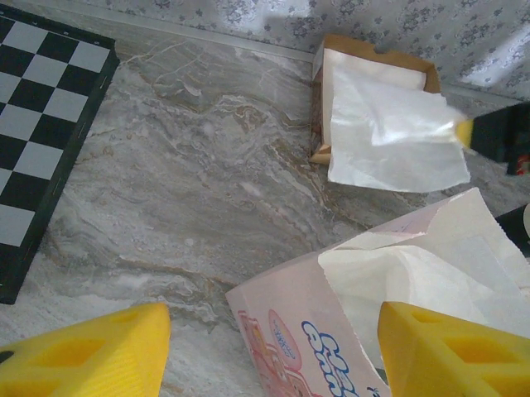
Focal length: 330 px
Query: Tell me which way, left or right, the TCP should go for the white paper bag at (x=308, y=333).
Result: Right
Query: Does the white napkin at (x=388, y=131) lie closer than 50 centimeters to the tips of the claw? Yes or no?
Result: Yes
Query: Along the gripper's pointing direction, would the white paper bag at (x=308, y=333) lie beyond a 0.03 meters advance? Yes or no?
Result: Yes
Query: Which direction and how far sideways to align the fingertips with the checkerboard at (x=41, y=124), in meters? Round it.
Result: Left by 0.28 meters
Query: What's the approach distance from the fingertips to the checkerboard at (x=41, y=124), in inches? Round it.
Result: 12 inches
